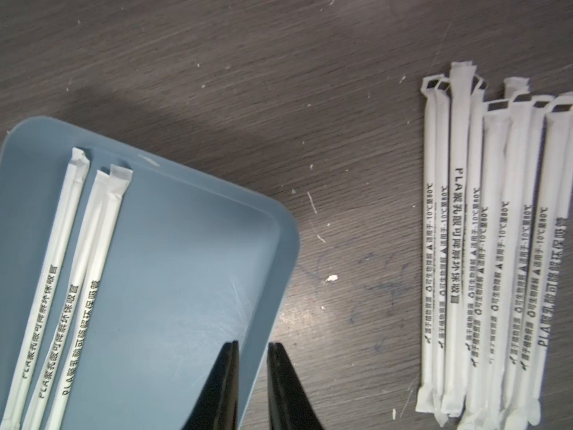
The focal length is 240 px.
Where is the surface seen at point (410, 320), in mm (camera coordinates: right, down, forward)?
(94, 75, 196)

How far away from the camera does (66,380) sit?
0.546 feet

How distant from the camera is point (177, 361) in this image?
0.179 m

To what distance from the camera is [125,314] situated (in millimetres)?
170

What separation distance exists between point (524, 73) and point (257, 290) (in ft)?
0.773

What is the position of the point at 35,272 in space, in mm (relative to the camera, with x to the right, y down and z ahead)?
(-181, 38, 154)

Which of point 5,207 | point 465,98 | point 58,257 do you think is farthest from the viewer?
point 465,98

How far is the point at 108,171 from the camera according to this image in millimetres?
160

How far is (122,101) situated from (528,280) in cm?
32.5

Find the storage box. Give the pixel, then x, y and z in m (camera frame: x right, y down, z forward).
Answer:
[168,261], at (-0.090, 0.032, 0.172)

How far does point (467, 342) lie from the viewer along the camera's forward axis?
19.3 cm

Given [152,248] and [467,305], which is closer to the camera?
[152,248]

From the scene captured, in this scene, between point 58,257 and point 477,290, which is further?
point 477,290

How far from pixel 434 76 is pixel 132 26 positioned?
217mm

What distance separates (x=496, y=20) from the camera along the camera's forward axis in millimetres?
182

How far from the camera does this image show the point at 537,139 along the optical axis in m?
0.188

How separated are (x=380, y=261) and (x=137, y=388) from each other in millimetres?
211

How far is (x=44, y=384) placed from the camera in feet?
0.538
